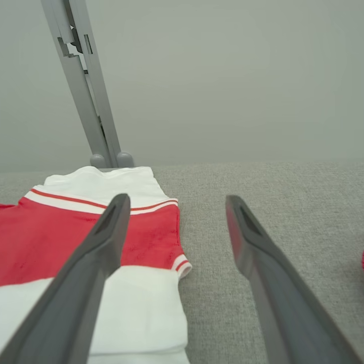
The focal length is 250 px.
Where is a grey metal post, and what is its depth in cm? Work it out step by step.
Location: (83, 75)
Edge pixels: (69, 88), (102, 78)
Size in the image = sqrt((102 - 69)^2 + (88 - 78)^2) = 34 px
Real size: about 7.8 cm
Distance from the camera = focal length * real size / size in the image = 250 * 7.8 / 34 = 57.4 cm
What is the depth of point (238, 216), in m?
0.092
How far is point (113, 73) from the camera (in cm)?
53.0
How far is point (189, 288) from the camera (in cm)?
17.3
